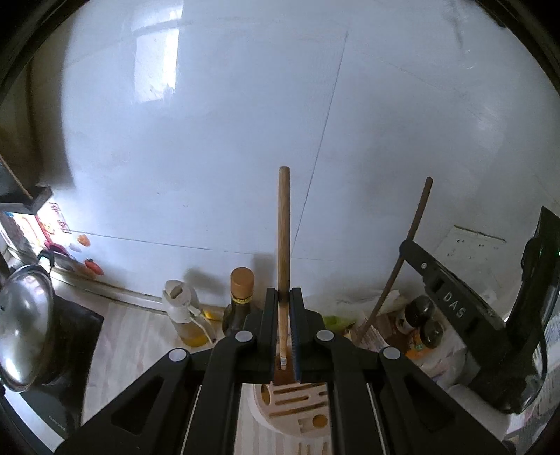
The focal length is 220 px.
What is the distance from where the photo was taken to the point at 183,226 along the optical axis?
275mm

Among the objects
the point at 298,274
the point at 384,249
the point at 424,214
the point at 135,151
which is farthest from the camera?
the point at 298,274

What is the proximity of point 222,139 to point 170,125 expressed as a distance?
2.38 inches

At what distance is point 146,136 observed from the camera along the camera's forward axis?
182mm

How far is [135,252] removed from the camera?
31.3cm

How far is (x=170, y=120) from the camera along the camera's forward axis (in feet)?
0.572

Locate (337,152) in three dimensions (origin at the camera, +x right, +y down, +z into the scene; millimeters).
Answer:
(57, -89, 208)

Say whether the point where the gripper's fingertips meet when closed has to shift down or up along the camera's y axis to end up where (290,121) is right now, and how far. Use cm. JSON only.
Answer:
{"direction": "up", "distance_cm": 14.6}

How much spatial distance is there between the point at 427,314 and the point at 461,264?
0.481ft

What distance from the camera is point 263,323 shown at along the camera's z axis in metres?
0.087

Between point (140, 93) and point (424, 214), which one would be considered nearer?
point (140, 93)

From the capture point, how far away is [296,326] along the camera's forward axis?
0.085 metres

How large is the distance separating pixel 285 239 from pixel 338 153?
0.133 metres

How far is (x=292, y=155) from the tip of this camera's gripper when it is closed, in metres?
0.144

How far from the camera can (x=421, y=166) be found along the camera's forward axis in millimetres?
212

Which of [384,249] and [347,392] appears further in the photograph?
[384,249]

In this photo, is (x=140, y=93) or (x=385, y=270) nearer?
(x=140, y=93)

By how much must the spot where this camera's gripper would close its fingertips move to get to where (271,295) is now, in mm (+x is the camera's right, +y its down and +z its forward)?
(-6, -3, -16)

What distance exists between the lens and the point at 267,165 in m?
0.219

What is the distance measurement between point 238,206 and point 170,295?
0.594 ft

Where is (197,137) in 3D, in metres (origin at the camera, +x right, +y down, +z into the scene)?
(-0.088, -0.103, 0.191)

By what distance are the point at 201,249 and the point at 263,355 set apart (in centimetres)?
26.6

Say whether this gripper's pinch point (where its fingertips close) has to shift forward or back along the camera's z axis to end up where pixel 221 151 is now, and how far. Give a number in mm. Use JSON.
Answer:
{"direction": "forward", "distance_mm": 75}

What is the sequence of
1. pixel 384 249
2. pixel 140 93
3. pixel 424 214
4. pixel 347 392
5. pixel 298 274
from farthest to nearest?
pixel 298 274
pixel 384 249
pixel 424 214
pixel 140 93
pixel 347 392

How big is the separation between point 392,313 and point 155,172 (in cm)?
50.8

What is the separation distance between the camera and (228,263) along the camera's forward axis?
13.01 inches

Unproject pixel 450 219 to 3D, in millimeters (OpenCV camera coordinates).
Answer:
(275, -29, 271)
